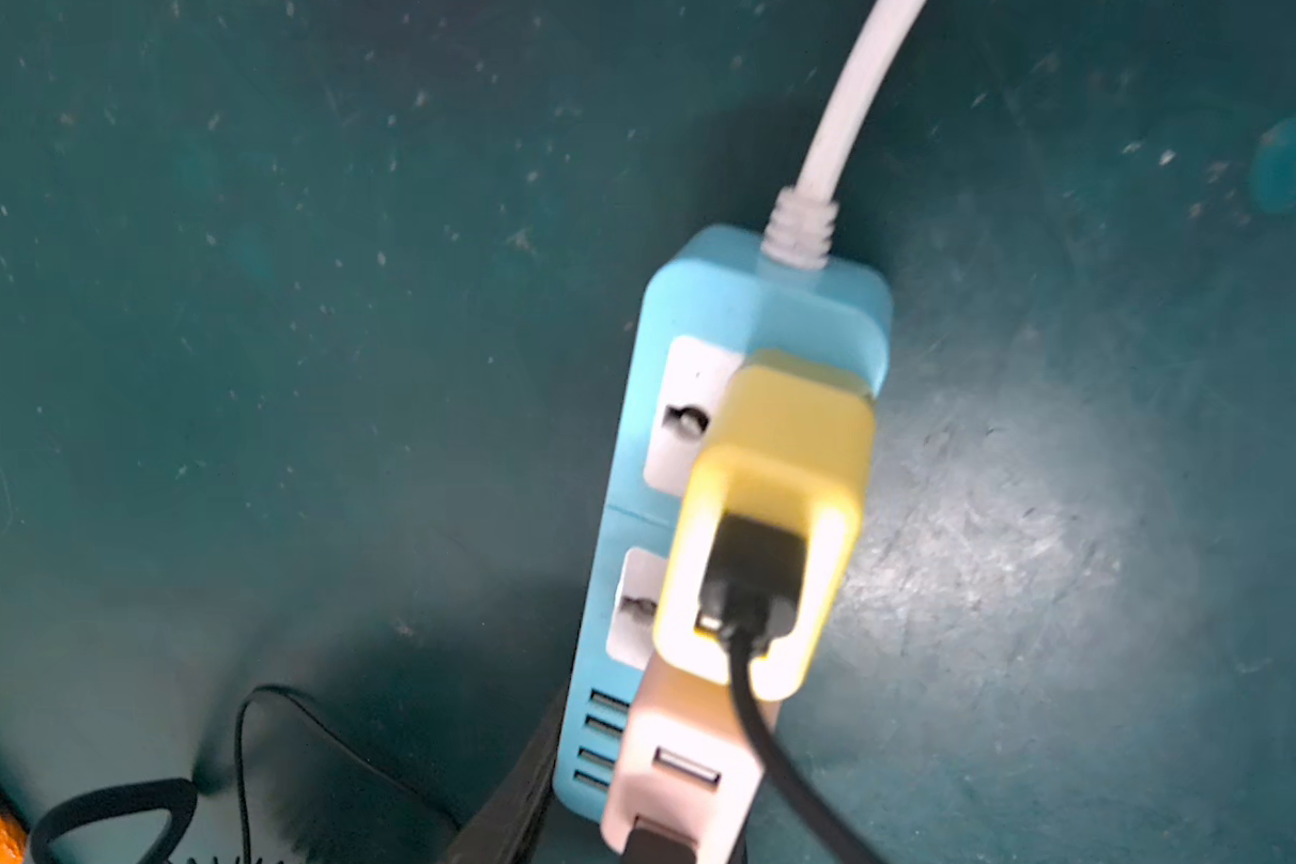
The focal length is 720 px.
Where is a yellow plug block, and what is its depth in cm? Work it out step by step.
Location: (784, 460)
Edge pixels: (685, 493), (850, 553)
Apparent span = sqrt((850 - 685)**2 + (553 - 493)**2) = 176 px
Real span ~ 2.6 cm
Distance = focal length * real span / apparent span = 720 * 2.6 / 176 = 10.6 cm
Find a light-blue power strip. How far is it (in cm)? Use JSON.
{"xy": [727, 304], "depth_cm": 13.7}
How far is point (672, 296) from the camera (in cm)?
13.9
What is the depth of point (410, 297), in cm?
19.9
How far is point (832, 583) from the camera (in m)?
0.111
